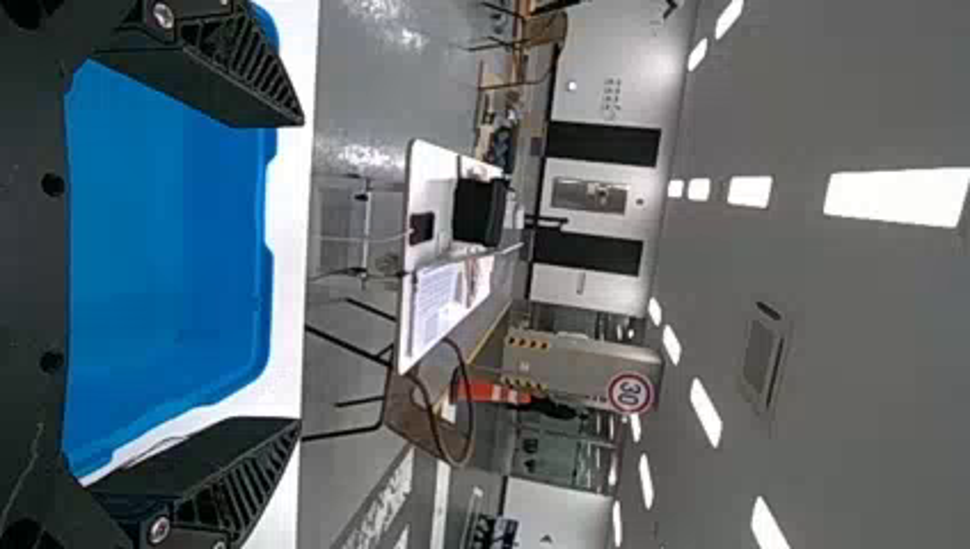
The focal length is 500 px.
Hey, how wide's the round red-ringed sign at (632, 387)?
About 1.4ft.
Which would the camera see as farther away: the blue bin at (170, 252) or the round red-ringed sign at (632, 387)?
The round red-ringed sign.
